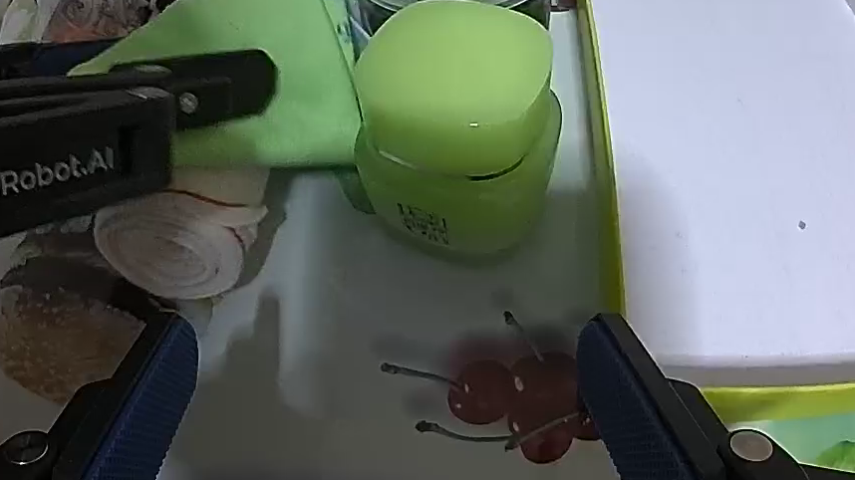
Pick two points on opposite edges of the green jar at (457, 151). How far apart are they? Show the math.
Real span ≈ 7.0 cm
Edge pixels: (457, 0), (457, 255)
Span in the image = 255 - 0 = 255 px
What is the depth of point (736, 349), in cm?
14.6
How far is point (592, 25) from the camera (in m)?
0.193
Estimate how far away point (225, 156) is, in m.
0.161
